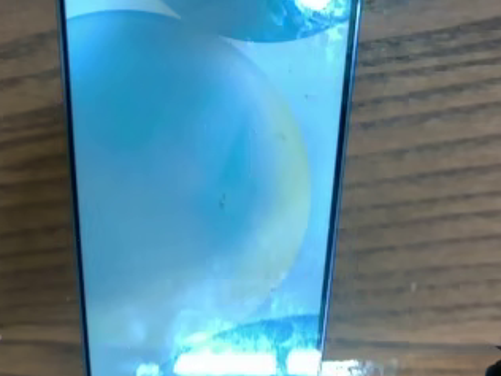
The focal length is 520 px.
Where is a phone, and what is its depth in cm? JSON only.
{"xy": [208, 26], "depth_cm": 12.8}
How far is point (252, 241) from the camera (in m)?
0.149
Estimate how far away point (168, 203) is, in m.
0.146
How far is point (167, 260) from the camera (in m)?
0.152
